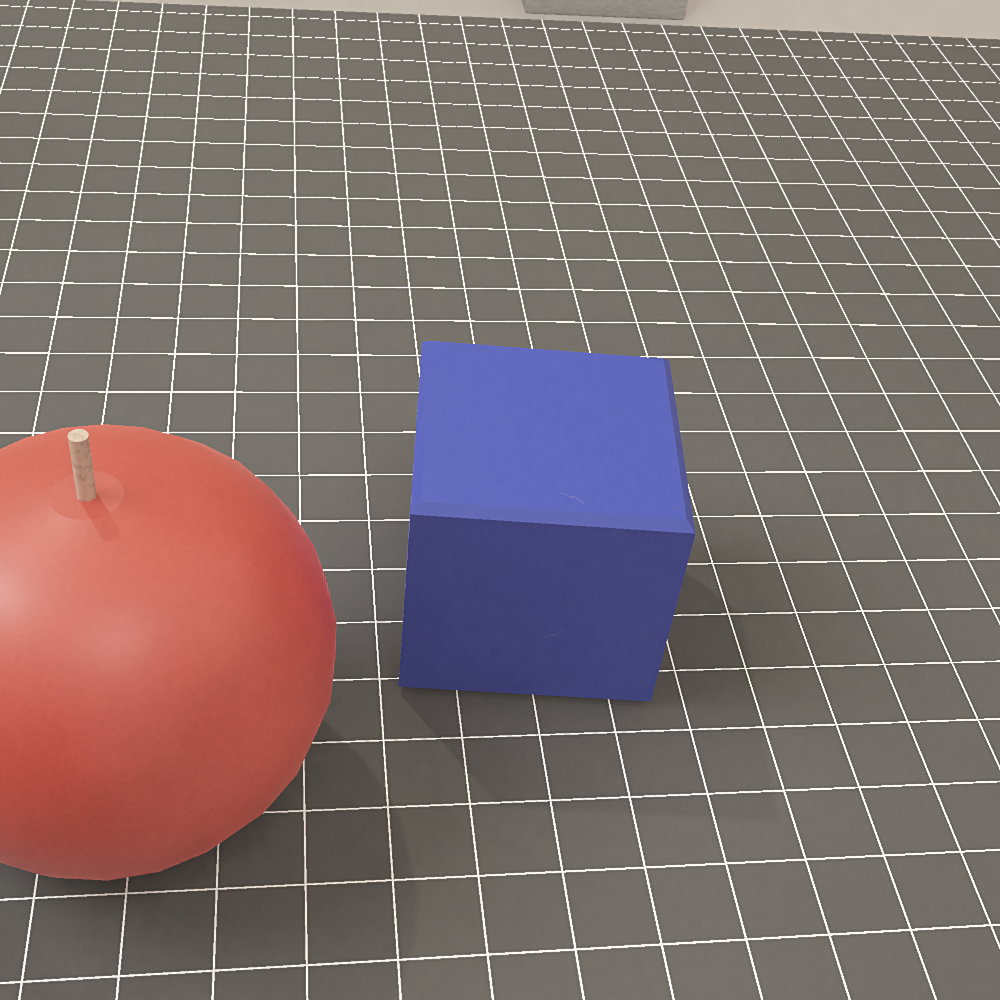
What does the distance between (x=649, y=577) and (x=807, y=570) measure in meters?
0.062

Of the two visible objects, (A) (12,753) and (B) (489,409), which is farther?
(B) (489,409)

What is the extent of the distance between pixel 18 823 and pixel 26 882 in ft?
0.117

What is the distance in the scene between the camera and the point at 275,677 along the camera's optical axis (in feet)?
0.597

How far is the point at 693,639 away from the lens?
0.829 ft

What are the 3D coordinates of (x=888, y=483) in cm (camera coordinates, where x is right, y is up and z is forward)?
(8.2, 0.3, 29.0)

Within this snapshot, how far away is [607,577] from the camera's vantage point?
0.218 meters

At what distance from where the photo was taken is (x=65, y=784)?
0.560 ft

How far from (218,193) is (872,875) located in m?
0.229

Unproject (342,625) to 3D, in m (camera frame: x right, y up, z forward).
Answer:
(-0.028, -0.022, 0.247)

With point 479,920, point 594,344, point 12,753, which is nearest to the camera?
point 12,753

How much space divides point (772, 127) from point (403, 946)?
282mm

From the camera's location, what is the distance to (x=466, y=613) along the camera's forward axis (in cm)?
22.4

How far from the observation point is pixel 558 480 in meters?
0.215

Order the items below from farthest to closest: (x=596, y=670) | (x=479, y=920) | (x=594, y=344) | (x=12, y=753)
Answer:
(x=594, y=344) → (x=596, y=670) → (x=479, y=920) → (x=12, y=753)

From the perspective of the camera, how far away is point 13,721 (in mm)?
168

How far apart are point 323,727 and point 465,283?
13.5 centimetres

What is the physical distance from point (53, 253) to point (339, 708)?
0.492ft

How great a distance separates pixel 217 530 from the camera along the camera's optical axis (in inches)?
7.17

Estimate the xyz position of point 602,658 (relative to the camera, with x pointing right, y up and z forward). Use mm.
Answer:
(17, -26, 231)

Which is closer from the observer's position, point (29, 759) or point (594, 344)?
point (29, 759)

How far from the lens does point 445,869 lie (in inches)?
8.37

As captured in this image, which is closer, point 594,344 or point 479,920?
point 479,920
